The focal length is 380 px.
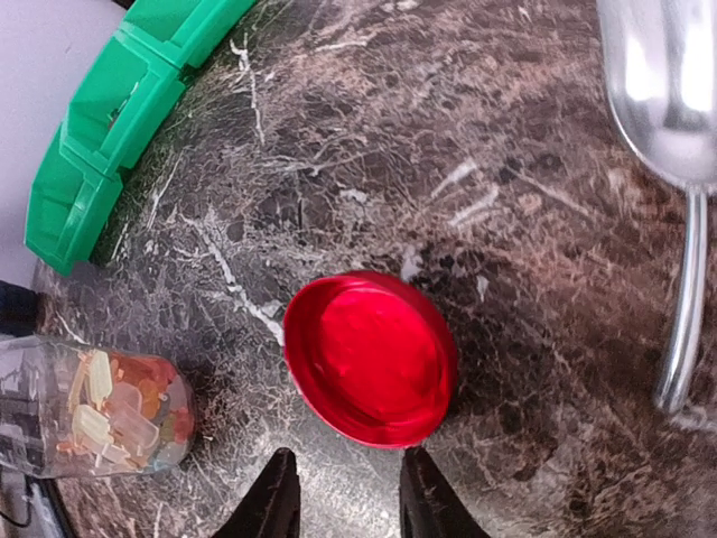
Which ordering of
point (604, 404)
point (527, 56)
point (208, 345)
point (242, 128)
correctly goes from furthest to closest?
point (242, 128), point (208, 345), point (527, 56), point (604, 404)

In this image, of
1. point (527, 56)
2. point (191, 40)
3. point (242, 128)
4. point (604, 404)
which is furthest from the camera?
point (191, 40)

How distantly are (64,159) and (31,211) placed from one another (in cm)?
8.8

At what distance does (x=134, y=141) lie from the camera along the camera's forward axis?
12.44 inches

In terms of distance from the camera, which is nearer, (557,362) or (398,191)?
(557,362)

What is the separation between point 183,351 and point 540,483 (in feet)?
0.673

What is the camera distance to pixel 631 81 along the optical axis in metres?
0.082

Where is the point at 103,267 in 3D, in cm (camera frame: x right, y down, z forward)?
(-24.3, -0.2, 33.0)

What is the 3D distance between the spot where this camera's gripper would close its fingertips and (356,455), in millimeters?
54

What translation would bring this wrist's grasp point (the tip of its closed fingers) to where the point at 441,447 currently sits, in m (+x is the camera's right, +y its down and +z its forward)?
(0.034, 0.012, 0.032)

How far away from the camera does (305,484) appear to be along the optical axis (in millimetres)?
151

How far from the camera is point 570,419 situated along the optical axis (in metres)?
0.105

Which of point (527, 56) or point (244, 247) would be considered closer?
point (527, 56)

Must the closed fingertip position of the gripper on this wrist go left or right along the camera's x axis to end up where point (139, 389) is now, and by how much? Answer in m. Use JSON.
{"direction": "left", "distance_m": 0.108}

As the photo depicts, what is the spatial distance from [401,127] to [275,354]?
123 millimetres

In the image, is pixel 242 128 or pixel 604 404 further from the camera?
pixel 242 128

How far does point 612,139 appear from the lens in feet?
0.381

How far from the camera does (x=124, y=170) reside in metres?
0.339

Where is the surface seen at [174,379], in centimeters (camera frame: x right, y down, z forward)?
(-9.7, 6.1, 19.4)

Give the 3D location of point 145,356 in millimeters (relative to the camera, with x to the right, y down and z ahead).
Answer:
(-118, 51, 199)

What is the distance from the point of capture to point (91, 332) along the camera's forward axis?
0.317 m

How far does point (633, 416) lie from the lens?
9.3 cm

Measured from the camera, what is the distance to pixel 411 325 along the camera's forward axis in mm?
118

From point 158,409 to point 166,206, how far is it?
167 mm

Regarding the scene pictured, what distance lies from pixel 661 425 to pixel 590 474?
1.11 inches

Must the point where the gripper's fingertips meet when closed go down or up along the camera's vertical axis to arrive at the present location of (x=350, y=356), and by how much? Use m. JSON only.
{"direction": "up", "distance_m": 0.022}

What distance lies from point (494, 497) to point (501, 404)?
34mm
